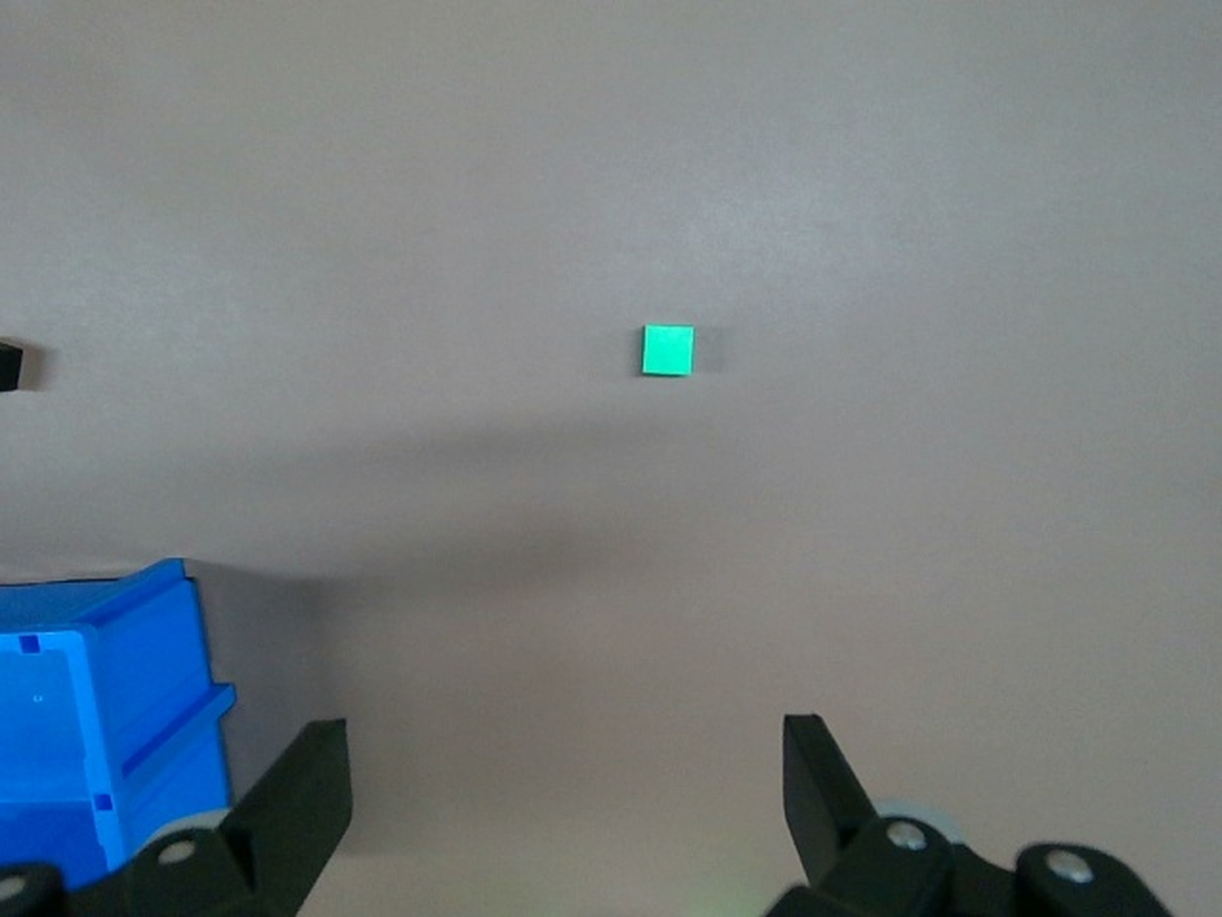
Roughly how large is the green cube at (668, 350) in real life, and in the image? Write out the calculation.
Actual span ≈ 3.6 cm
Opposite edges: (668, 325), (668, 375)
Span in pixels = 375 - 325 = 50 px
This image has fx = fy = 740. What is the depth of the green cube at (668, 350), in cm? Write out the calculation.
Depth = focal length × actual span / span in pixels = 740 × 3.6 / 50 = 53.3 cm
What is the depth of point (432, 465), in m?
0.59
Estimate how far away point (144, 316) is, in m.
0.58
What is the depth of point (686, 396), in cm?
57.4
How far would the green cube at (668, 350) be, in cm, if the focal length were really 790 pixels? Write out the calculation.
Depth = focal length × actual span / span in pixels = 790 × 3.6 / 50 = 56.9 cm
